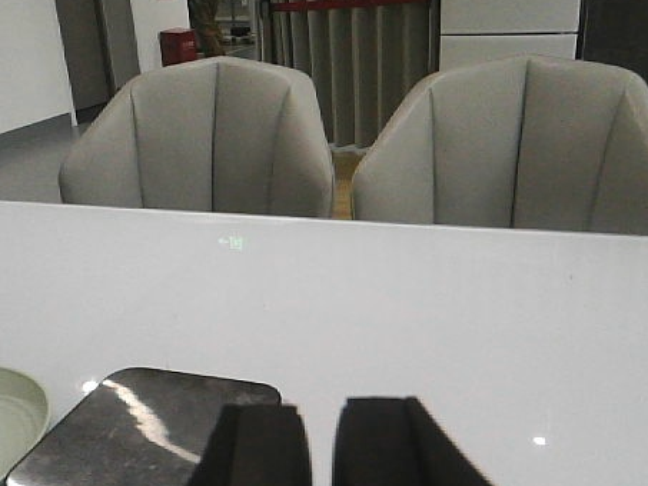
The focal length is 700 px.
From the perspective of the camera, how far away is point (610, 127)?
3.479ft

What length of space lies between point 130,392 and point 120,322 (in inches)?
7.52

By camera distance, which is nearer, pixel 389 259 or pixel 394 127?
pixel 389 259

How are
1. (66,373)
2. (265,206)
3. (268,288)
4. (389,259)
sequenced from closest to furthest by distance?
(66,373)
(268,288)
(389,259)
(265,206)

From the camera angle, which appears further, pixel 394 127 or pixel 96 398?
pixel 394 127

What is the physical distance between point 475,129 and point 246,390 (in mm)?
776

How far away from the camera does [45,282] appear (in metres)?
0.764

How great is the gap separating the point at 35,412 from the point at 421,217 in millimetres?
762

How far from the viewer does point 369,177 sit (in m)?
1.102

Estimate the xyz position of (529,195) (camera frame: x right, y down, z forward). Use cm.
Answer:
(33.0, -7.7, 114.6)

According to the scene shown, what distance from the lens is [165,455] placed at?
0.429m

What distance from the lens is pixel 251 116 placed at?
122.8cm

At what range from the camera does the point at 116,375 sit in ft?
1.695

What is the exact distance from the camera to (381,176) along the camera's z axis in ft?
3.646

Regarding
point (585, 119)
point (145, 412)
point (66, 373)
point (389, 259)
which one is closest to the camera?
point (145, 412)

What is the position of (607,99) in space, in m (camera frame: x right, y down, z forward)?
(0.419, -0.213, 1.070)

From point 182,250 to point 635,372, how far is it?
0.508m

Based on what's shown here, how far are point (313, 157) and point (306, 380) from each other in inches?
24.50

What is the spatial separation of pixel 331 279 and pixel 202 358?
194 millimetres

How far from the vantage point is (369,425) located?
107 millimetres

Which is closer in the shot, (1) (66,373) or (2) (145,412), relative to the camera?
(2) (145,412)

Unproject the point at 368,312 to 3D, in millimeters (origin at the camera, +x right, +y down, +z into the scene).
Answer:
(43, 67, 679)

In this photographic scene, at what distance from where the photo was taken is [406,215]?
3.750ft
